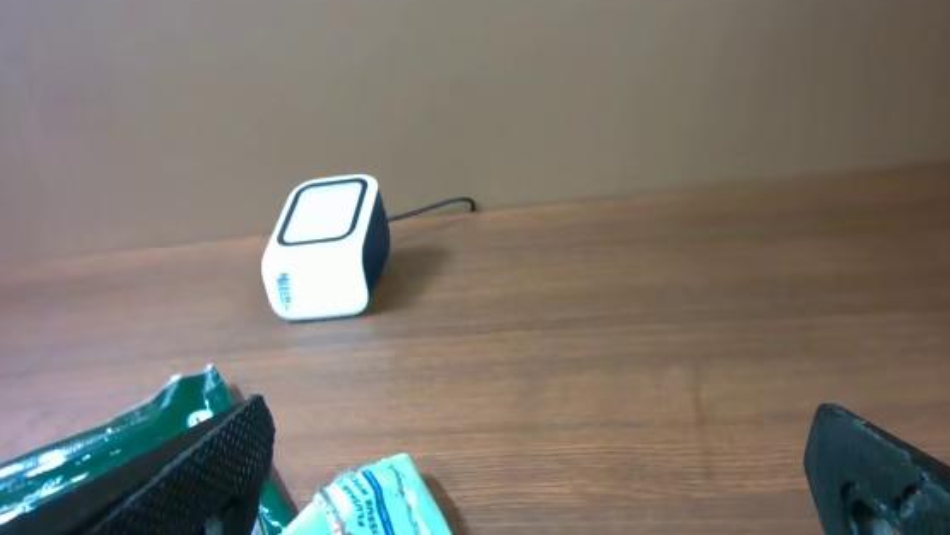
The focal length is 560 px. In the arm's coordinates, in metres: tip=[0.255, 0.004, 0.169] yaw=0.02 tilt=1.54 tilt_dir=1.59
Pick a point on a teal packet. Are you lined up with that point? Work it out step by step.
Teal packet: pixel (376, 501)
Going straight down, the gripper lands: below the image
Gap right in the image ≈ -0.096 m
Gap up in the image ≈ 0.101 m
Image right, in the arm's axes = (cos(yaw), sin(yaw)) = (cos(0.02), sin(0.02)) = (1.000, 0.020)
Image up, in the arm's axes = (-sin(yaw), cos(yaw)) = (-0.020, 1.000)
Move = gap right × image right + gap up × image up = -0.096 × (1.000, 0.020) + 0.101 × (-0.020, 1.000) = (-0.098, 0.099) m
Target = tip + move = (0.255, 0.004) + (-0.098, 0.099) = (0.157, 0.103) m
Distance to move = √((-0.098)² + 0.099²) = 0.139 m
Lined up (within 0.02 m)? 0.139 ≥ 0.02, so no
